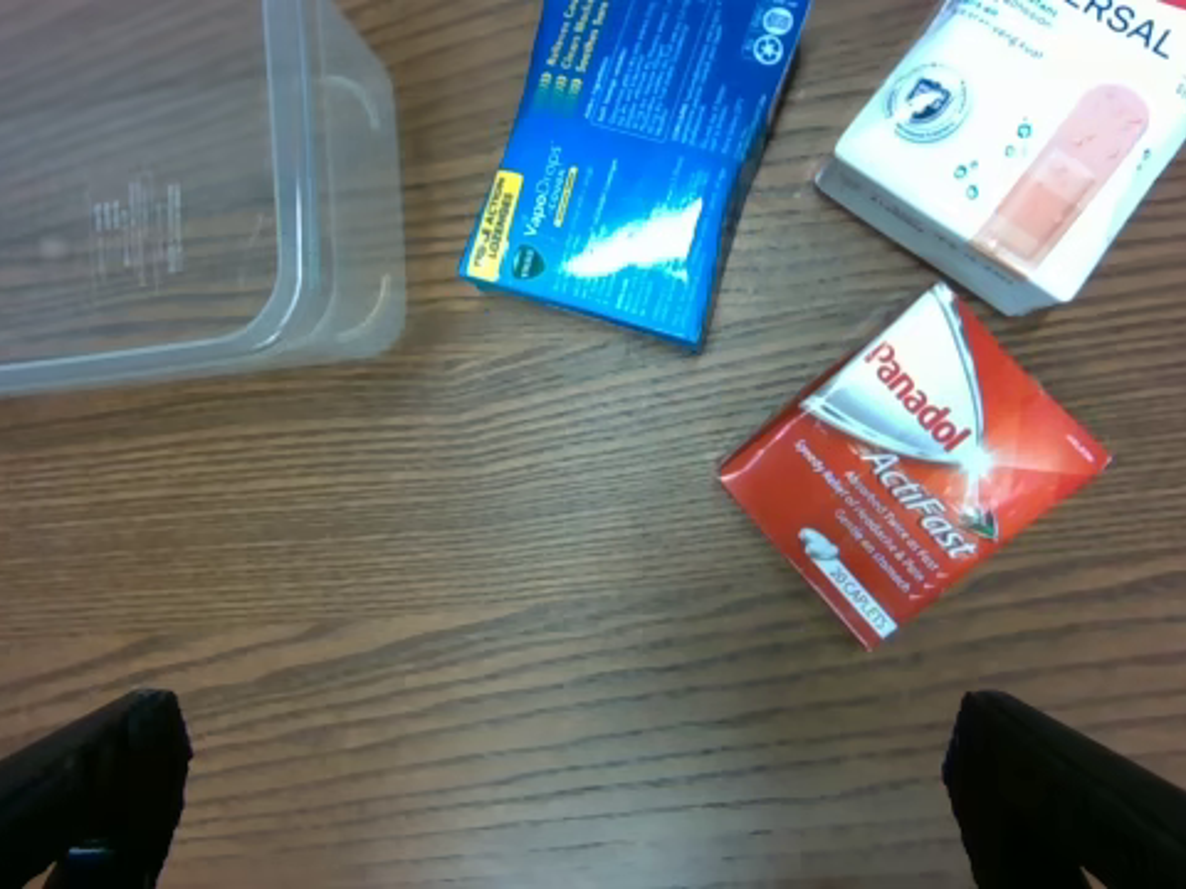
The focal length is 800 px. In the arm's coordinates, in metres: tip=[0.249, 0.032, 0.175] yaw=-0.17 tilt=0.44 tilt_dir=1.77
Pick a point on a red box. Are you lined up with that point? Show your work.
Red box: at (922, 453)
Where the gripper would land: (649, 533)
Gap right in the image ≈ 0.081 m
Gap up in the image ≈ 0.029 m
Image right, in the arm's axes = (cos(yaw), sin(yaw)) = (cos(-0.17), sin(-0.17)) = (0.986, -0.169)
Image up, in the arm's axes = (-sin(yaw), cos(yaw)) = (0.169, 0.986)
Move = gap right * image right + gap up * image up = 0.081 * (0.986, -0.169) + 0.029 * (0.169, 0.986) = (0.085, 0.015) m
Target = tip + move = (0.249, 0.032) + (0.085, 0.015) = (0.334, 0.047) m
Distance to move = sqrt(0.085^2 + 0.015^2) = 0.086 m
Lined up (within 0.02 m)? 0.086 >= 0.02, so no
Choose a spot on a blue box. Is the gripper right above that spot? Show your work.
Blue box: at (604, 225)
Where the gripper would land: (649, 533)
Gap right in the image ≈ -0.013 m
Gap up in the image ≈ 0.099 m
Image right, in the arm's axes = (cos(yaw), sin(yaw)) = (cos(-0.17), sin(-0.17)) = (0.986, -0.169)
Image up, in the arm's axes = (-sin(yaw), cos(yaw)) = (0.169, 0.986)
Move = gap right * image right + gap up * image up = -0.013 * (0.986, -0.169) + 0.099 * (0.169, 0.986) = (0.004, 0.100) m
Target = tip + move = (0.249, 0.032) + (0.004, 0.100) = (0.253, 0.132) m
Distance to move = sqrt(0.004^2 + 0.100^2) = 0.100 m
Lined up (within 0.02 m)? 0.100 >= 0.02, so no
